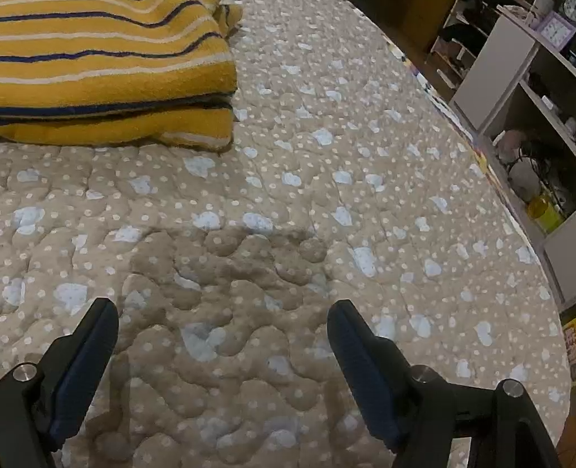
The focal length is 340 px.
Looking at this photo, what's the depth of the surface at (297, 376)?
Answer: 27.5 centimeters
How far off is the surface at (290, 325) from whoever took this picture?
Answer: 29.6 centimeters
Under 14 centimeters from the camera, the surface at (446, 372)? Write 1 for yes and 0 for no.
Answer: 0
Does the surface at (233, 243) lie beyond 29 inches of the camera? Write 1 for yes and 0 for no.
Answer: 0
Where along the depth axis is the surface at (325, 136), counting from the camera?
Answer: 43.7 centimeters
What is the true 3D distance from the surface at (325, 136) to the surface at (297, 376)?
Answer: 29.7 centimeters
